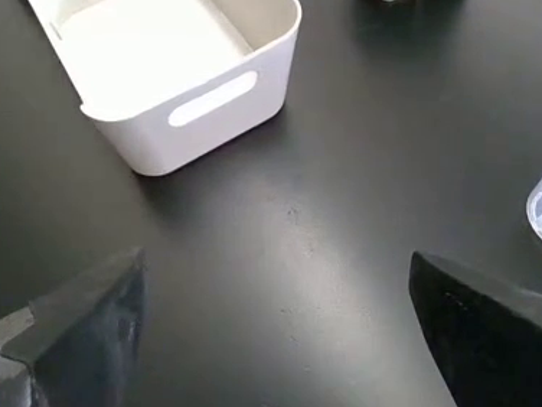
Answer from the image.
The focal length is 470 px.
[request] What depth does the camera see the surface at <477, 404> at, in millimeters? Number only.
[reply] 86
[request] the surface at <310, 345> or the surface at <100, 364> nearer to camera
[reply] surface at <100, 364>
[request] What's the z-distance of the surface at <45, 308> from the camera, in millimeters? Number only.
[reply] 72
